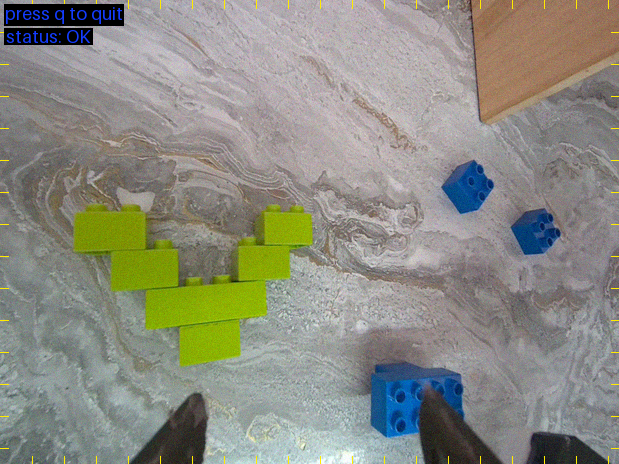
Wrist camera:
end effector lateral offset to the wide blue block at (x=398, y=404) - 54 mm to the right
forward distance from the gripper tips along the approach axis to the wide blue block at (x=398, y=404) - 71 mm
